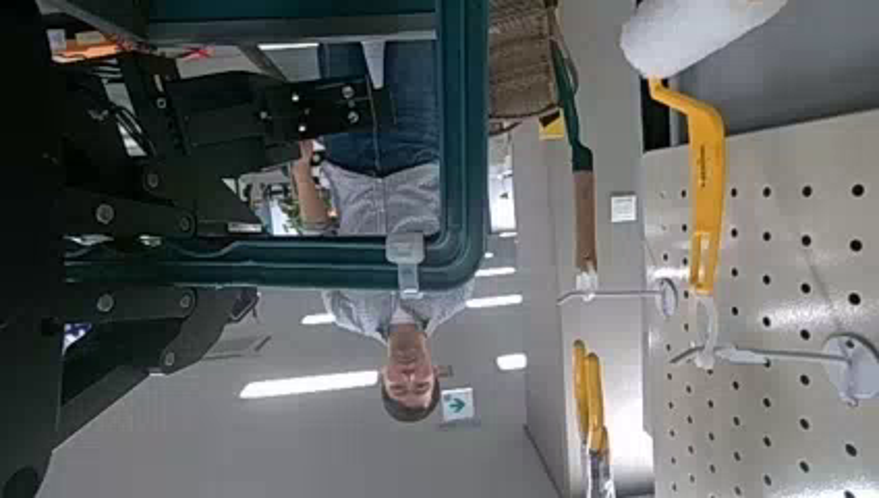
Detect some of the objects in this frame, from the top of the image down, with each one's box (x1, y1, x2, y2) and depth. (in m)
yellow handled paint roller: [620, 0, 786, 369]; 0.210 m
yellow handled tool: [649, 79, 726, 297]; 0.216 m
white pegboard: [641, 112, 879, 498]; 0.268 m
metal pegboard hook: [558, 278, 680, 320]; 0.411 m
metal pegboard hook: [670, 332, 879, 407]; 0.239 m
yellow handled tool: [574, 340, 589, 446]; 0.417 m
yellow handled tool: [587, 353, 607, 454]; 0.411 m
ceiling light: [240, 371, 379, 398]; 3.384 m

